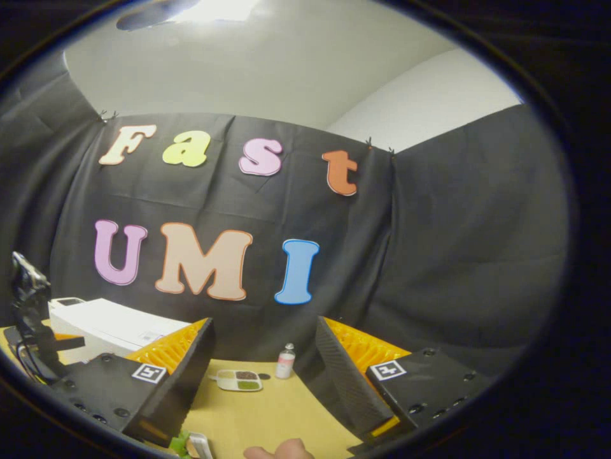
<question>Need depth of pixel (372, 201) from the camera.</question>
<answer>approx. 101.0 centimetres</answer>
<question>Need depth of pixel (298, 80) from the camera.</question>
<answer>approx. 154.4 centimetres</answer>
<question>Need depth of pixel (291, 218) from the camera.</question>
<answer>approx. 88.8 centimetres</answer>
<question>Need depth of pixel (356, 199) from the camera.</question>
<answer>approx. 102.5 centimetres</answer>
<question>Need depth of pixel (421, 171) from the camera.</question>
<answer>approx. 86.4 centimetres</answer>
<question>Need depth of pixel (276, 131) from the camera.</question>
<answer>approx. 97.4 centimetres</answer>
